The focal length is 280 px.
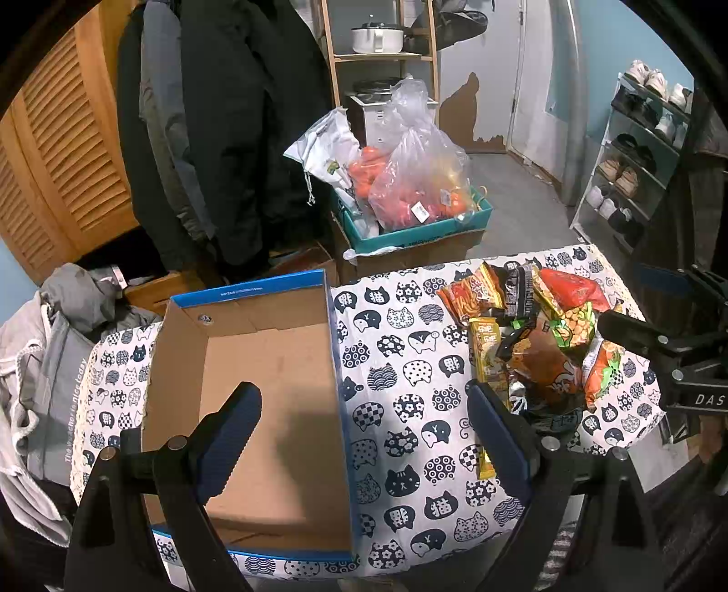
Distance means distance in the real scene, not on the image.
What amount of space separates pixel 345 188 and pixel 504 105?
1.609 meters

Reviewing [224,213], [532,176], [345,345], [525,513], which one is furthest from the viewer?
[532,176]

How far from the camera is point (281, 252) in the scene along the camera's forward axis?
88.4cm

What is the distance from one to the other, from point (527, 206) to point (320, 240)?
43.73 inches

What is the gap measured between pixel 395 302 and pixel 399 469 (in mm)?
244

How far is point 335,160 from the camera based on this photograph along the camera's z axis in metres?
0.545

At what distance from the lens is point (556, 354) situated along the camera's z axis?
278mm

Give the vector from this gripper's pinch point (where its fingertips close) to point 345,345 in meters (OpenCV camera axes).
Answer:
(-0.023, 0.020, 0.261)

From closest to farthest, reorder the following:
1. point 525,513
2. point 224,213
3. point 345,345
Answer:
point 525,513
point 345,345
point 224,213

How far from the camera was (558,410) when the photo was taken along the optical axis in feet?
0.844

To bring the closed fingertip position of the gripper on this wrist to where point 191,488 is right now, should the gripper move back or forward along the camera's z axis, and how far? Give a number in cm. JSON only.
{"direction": "back", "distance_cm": 8.0}

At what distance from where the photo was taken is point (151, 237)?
0.517 metres

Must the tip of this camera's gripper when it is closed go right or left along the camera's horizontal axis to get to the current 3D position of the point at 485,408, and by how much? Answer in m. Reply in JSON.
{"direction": "right", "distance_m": 0.045}

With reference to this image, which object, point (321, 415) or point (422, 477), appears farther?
point (321, 415)

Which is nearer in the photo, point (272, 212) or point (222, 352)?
point (222, 352)

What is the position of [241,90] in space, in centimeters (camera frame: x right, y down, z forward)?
(-22.6, -40.5, 36.7)

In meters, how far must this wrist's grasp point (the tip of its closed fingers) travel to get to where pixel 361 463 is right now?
0.224

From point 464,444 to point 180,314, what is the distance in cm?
42.6

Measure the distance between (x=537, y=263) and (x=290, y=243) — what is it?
0.723 meters

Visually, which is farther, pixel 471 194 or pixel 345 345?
pixel 471 194

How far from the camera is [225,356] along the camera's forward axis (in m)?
0.393

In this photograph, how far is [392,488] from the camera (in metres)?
0.267

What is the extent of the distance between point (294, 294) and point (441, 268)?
0.812 feet

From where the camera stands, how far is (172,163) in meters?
0.405

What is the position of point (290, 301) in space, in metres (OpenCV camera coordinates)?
(-0.096, -0.008, 0.363)

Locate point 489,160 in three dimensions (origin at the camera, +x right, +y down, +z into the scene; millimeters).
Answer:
(842, -973, 1528)

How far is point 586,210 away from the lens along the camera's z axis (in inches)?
37.97
